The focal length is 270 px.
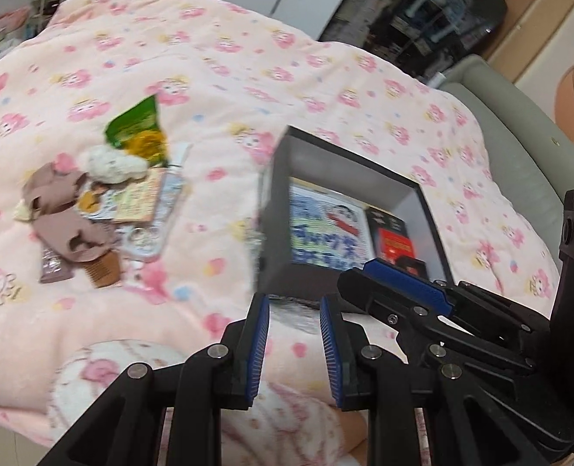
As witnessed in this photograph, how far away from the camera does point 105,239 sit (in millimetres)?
268

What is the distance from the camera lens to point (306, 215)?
0.395 m

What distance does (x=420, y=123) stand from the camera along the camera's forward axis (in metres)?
0.828

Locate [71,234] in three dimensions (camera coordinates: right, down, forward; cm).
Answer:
(-25.3, 0.1, 23.7)

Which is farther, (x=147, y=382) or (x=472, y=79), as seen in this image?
(x=472, y=79)

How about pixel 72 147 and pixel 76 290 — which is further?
pixel 72 147

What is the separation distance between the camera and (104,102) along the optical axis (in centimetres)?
35.7

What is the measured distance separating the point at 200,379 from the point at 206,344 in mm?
217

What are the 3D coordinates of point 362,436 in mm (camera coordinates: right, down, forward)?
(96, 266, 262)

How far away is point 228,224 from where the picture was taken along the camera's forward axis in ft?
1.210

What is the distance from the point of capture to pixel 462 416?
0.047 meters

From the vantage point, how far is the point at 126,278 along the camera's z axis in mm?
273

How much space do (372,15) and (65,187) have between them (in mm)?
2146

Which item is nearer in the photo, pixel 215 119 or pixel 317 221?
pixel 317 221

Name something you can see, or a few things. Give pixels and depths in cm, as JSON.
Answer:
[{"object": "cartoon-printed packet", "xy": [328, 232], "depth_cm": 39.6}, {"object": "pink flowered quilt", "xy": [250, 58], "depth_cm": 69.1}, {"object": "container", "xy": [276, 211], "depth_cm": 32.7}]

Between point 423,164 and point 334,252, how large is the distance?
1.876ft

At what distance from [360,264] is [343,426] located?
23.6 cm

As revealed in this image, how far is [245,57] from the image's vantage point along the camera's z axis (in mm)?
681
